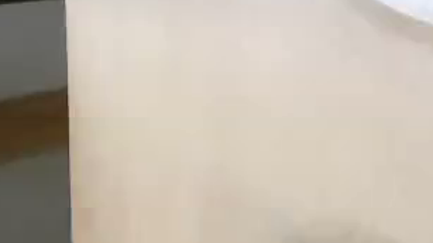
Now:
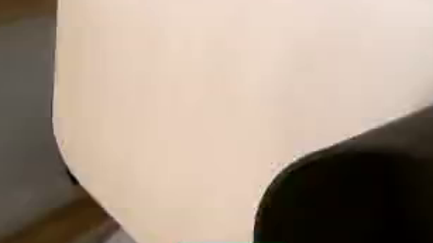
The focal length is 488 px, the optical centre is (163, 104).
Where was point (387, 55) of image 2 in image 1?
[249, 220]
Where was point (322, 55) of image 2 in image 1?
[214, 214]
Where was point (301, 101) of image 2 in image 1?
out of view
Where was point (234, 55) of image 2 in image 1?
[166, 205]
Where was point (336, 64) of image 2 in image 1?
[223, 222]
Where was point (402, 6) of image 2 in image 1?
[251, 181]
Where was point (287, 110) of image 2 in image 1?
out of view
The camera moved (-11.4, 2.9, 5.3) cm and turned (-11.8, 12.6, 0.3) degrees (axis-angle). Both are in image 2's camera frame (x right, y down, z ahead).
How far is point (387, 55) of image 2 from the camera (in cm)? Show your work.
Same point in image 1: (249, 220)
Lens distortion: small
Without the rotation = (249, 220) rotated by (11.8, -12.6, -0.3) degrees = (140, 116)
Shift in x = 140 - 387 = -247 px
Pixels from centre = 140 - 163 = -23 px
Depth = (focal length * move right - pixels from centre * move ahead) / shift = (488 * (-11.4) - (-23) * 5.3) / (-247) = (-5563.2 - (-121.9)) / (-247) = -5441.3 / (-247) = 22.0 cm
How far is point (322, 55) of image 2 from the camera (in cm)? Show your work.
Same point in image 1: (214, 214)
Lens distortion: small
Without the rotation = (214, 214) rotated by (11.8, -12.6, -0.3) degrees = (106, 111)
Shift in x = 106 - 322 = -216 px
Pixels from centre = 106 - 163 = -57 px
Depth = (focal length * move right - pixels from centre * move ahead) / shift = (488 * (-11.4) - (-57) * 5.3) / (-216) = (-5563.2 - (-302.1)) / (-216) = -5261.1 / (-216) = 24.4 cm
